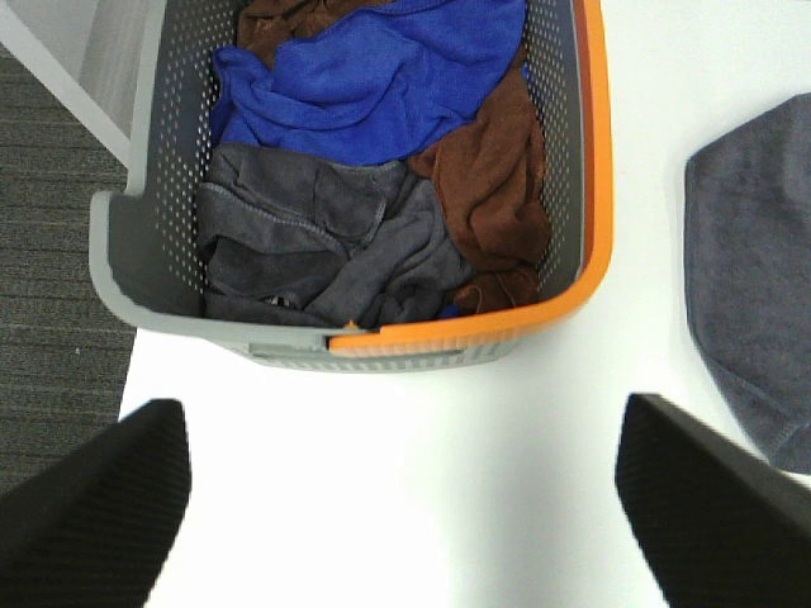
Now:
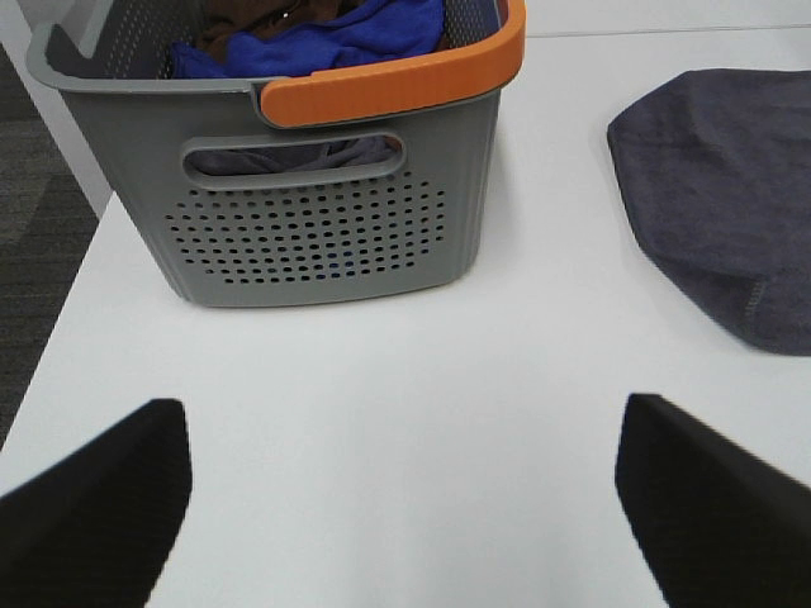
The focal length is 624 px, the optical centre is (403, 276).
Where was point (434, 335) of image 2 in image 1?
[475, 416]
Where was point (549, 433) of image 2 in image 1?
[566, 534]
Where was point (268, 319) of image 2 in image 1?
[323, 383]
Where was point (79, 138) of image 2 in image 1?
[125, 142]
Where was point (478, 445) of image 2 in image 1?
[504, 538]
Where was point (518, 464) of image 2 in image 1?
[536, 560]
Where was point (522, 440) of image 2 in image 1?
[542, 537]
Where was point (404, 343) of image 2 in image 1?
[447, 424]
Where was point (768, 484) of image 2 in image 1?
on the gripper
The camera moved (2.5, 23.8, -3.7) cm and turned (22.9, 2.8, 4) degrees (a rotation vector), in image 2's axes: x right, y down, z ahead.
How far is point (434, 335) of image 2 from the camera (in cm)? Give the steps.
In image 1: (475, 416)
Lens distortion: small
Corrected for the turn = (475, 416) rotated by (-22.9, -2.8, -4) degrees = (476, 714)
Parallax in y = 714 - 335 = 379 px
Pixels from centre = 714 - 276 = 438 px
Depth = (focal length × move down - pixels from centre × move ahead) / parallax = (624 × 23.8 - 438 × (-3.7)) / 379 = (14851.2 - (-1620.6)) / 379 = 16471.8 / 379 = 43.5 cm
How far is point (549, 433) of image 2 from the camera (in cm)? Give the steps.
In image 1: (566, 534)
Lens distortion: small
Corrected for the turn = (566, 534) rotated by (-22.9, -2.8, -4) degrees = (611, 883)
Parallax in y = 883 - 433 = 450 px
Pixels from centre = 883 - 276 = 607 px
Depth = (focal length × move down - pixels from centre × move ahead) / parallax = (624 × 23.8 - 607 × (-3.7)) / 450 = (14851.2 - (-2245.9)) / 450 = 17097.1 / 450 = 38.0 cm
